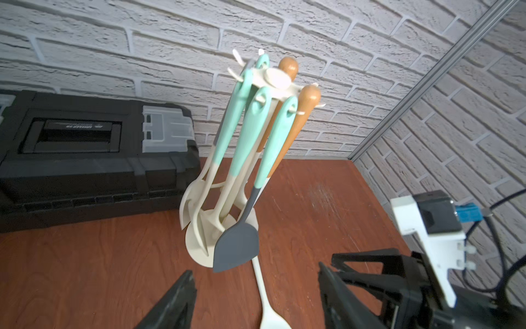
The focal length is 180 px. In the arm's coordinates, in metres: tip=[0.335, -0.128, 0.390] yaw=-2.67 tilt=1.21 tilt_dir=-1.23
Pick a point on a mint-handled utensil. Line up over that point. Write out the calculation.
Mint-handled utensil: at (238, 242)
Going straight down, the gripper lands at: (197, 325)
Gap right in the image ~ 0.038 m
Gap up in the image ~ 0.103 m
Image right, in the arm's axes = (cos(yaw), sin(yaw)) = (cos(-2.67), sin(-2.67)) = (-0.891, -0.454)
Image up, in the arm's axes = (-sin(yaw), cos(yaw)) = (0.454, -0.891)
Move = gap right * image right + gap up * image up = 0.038 * (-0.891, -0.454) + 0.103 * (0.454, -0.891) = (0.013, -0.109) m
Target = tip + move = (0.335, -0.128) + (0.013, -0.109) = (0.348, -0.237) m
Distance to move = sqrt(0.013**2 + (-0.109)**2) = 0.110 m
Already lined up (within 0.02 m)? 0.110 >= 0.02, so no
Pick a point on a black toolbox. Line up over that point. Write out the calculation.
Black toolbox: at (97, 158)
Going straight down, the gripper lands at: (197, 325)
Gap right in the image ~ -0.222 m
Gap up in the image ~ 0.196 m
Image right, in the arm's axes = (cos(yaw), sin(yaw)) = (cos(-2.67), sin(-2.67)) = (-0.891, -0.454)
Image up, in the arm's axes = (-sin(yaw), cos(yaw)) = (0.454, -0.891)
Move = gap right * image right + gap up * image up = -0.222 * (-0.891, -0.454) + 0.196 * (0.454, -0.891) = (0.287, -0.074) m
Target = tip + move = (0.335, -0.128) + (0.287, -0.074) = (0.622, -0.202) m
Distance to move = sqrt(0.287**2 + (-0.074)**2) = 0.296 m
Already lined up (within 0.02 m)? 0.296 >= 0.02, so no
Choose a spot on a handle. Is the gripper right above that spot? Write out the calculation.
Handle: at (285, 117)
Going straight down, the gripper lands at: (197, 325)
Gap right in the image ~ 0.021 m
Gap up in the image ~ 0.120 m
Image right, in the arm's axes = (cos(yaw), sin(yaw)) = (cos(-2.67), sin(-2.67)) = (-0.891, -0.454)
Image up, in the arm's axes = (-sin(yaw), cos(yaw)) = (0.454, -0.891)
Move = gap right * image right + gap up * image up = 0.021 * (-0.891, -0.454) + 0.120 * (0.454, -0.891) = (0.036, -0.116) m
Target = tip + move = (0.335, -0.128) + (0.036, -0.116) = (0.371, -0.244) m
Distance to move = sqrt(0.036**2 + (-0.116)**2) = 0.121 m
Lined up (within 0.02 m)? 0.121 >= 0.02, so no
